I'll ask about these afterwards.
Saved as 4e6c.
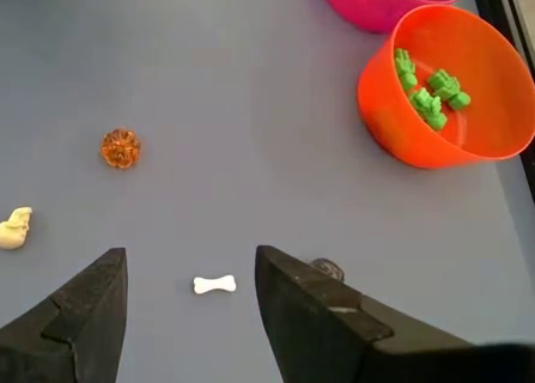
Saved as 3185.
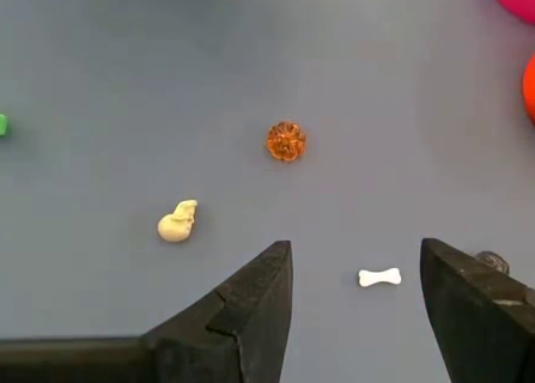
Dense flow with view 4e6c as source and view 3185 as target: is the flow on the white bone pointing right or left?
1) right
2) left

1

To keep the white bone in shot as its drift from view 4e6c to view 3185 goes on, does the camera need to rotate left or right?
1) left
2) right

2

